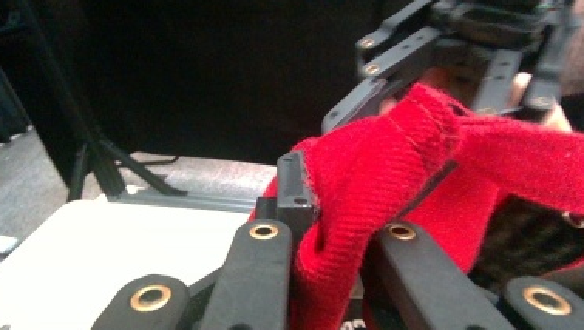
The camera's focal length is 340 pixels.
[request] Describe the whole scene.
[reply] Black gripper parts with brass-coloured fittings hold a piece of red ribbed fabric in the foreground, and more black linkages are visible at the upper right. Behind them are a white flat surface, a black backdrop, a dark metal stand and a grey floor.
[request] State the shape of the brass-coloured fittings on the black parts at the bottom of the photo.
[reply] They are ring-shaped.
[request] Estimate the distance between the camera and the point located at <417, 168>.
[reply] 7.2 cm
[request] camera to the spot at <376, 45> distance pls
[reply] 18.9 cm
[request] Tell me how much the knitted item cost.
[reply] I can't tell its price from a photo.
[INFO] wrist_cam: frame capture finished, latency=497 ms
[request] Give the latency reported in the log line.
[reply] 497 ms
